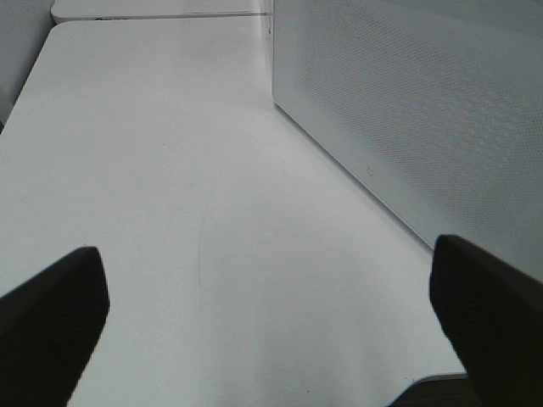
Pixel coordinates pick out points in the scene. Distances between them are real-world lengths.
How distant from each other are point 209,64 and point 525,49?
17.48 inches

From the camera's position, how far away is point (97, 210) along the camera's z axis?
1.445 ft

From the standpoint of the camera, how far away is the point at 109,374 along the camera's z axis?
337mm

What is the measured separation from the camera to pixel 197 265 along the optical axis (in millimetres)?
399

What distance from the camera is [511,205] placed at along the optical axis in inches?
11.80

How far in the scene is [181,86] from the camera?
1.890 ft

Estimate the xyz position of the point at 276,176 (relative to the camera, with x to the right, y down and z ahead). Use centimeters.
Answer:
(0.7, -0.9, 47.1)

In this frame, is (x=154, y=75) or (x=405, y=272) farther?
(x=154, y=75)

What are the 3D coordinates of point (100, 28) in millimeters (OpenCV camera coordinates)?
(-269, -249, 670)

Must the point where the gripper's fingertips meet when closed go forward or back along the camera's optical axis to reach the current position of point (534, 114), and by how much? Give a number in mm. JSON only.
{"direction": "forward", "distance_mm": 137}

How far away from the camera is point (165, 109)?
544 millimetres

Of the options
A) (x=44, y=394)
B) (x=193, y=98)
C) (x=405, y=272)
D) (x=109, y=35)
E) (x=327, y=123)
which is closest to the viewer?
(x=44, y=394)

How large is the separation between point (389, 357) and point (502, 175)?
16.9cm

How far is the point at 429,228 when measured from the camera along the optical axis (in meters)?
0.392

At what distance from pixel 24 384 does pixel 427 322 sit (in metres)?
0.348

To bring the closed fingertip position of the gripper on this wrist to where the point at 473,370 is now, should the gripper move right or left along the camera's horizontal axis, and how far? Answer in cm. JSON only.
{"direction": "right", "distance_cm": 5.1}

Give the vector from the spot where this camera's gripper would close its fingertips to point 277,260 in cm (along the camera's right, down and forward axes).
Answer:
(0.8, 4.1, 28.2)

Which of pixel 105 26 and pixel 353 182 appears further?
pixel 105 26

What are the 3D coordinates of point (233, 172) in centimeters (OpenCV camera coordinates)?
(-4.1, -1.4, 47.5)

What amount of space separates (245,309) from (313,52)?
0.840ft

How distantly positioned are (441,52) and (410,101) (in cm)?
5.1

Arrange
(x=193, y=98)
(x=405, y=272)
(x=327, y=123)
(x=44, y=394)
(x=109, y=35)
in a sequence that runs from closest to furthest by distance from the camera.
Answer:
(x=44, y=394), (x=405, y=272), (x=327, y=123), (x=193, y=98), (x=109, y=35)

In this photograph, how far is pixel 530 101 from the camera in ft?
0.840

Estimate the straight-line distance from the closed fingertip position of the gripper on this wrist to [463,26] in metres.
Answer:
0.239

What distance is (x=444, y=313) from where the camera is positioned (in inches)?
4.61

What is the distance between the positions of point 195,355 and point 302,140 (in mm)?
273

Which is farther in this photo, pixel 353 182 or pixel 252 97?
pixel 252 97
